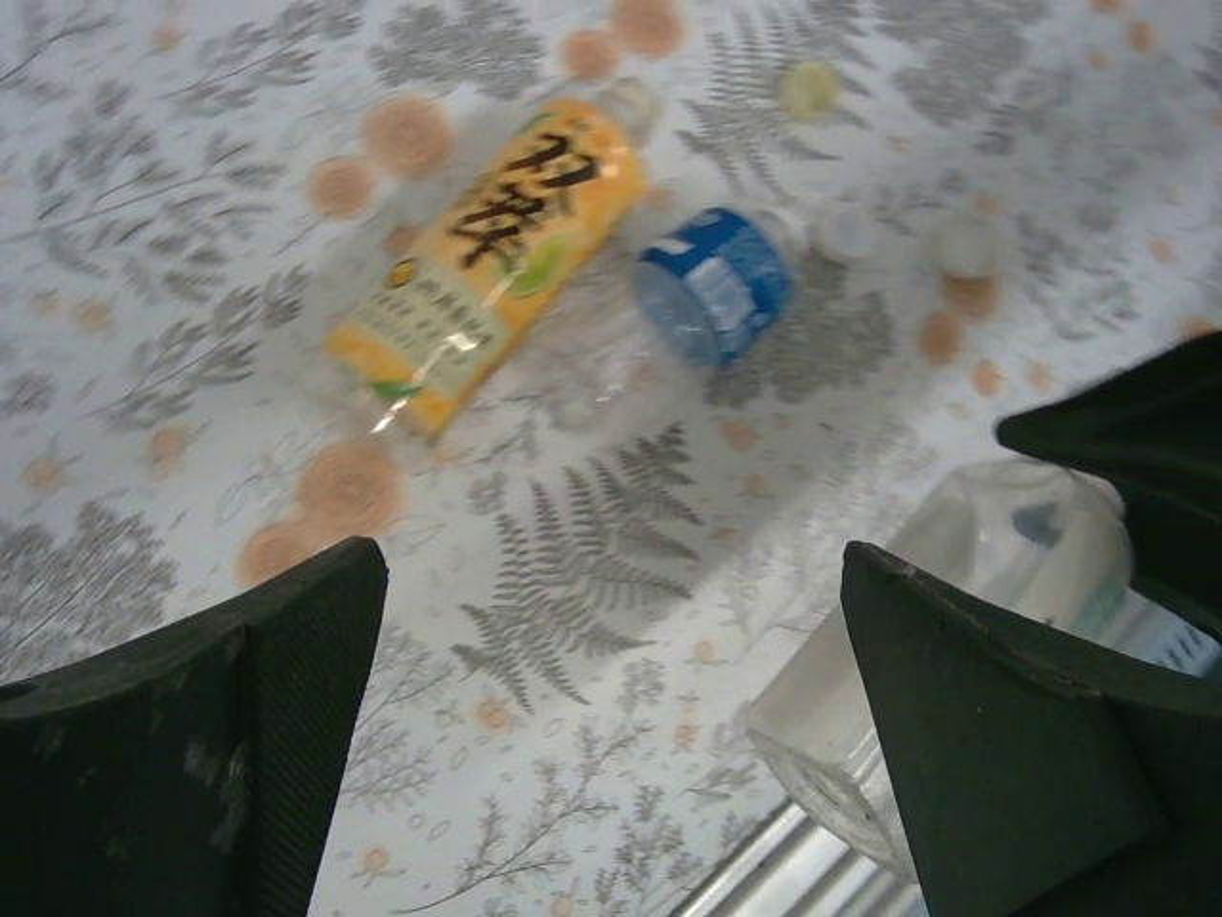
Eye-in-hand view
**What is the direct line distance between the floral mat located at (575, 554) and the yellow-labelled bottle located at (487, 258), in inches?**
5.7 inches

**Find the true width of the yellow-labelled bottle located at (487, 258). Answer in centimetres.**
5.7 centimetres

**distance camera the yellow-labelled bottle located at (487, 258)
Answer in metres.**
0.302 metres

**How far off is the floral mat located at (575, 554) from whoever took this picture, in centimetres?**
36.4 centimetres

